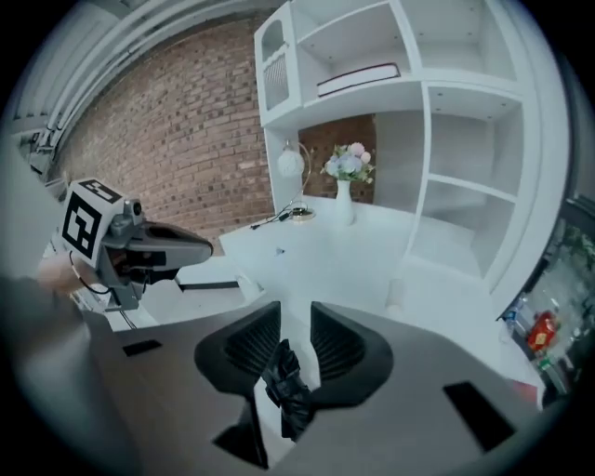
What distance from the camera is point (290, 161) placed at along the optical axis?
58.3 cm

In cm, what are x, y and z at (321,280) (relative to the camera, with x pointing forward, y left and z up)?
(35.2, -5.8, -11.5)

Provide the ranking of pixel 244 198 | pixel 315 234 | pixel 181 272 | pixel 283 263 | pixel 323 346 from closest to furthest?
pixel 323 346, pixel 283 263, pixel 315 234, pixel 244 198, pixel 181 272

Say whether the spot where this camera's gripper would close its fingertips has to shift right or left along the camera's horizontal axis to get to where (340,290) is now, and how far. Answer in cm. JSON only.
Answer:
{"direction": "right", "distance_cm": 10.6}

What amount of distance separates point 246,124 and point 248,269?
38.03 inches

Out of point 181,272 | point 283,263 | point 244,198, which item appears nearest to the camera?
point 283,263

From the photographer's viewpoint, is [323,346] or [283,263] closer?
[323,346]

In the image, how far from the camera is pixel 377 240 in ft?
1.620

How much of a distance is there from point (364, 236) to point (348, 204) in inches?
6.41

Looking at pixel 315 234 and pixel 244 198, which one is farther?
pixel 244 198

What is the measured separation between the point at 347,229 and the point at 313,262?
268 mm

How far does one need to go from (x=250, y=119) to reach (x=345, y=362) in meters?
1.178

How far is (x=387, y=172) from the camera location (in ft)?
2.923

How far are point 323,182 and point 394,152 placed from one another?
560 mm

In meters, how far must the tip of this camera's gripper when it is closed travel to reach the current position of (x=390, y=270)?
0.359

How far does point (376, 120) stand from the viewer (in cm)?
81.4

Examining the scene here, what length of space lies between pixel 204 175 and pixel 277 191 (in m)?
0.614

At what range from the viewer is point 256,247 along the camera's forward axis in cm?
52.9

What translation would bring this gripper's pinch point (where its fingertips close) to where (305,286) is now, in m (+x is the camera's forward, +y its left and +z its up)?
(0.232, -0.023, -0.074)

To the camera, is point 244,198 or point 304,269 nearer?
point 304,269

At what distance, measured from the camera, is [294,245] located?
1.697ft

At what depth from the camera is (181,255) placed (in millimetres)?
139

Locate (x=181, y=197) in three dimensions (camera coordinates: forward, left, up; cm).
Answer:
(93.0, 95.5, 31.4)

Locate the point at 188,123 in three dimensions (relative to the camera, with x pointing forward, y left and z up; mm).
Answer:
(693, 803, 821)

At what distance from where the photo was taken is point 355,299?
0.285m

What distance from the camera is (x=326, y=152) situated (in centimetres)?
92.9

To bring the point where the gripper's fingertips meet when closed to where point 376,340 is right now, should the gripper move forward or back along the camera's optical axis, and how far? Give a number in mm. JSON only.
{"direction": "back", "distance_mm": 53}
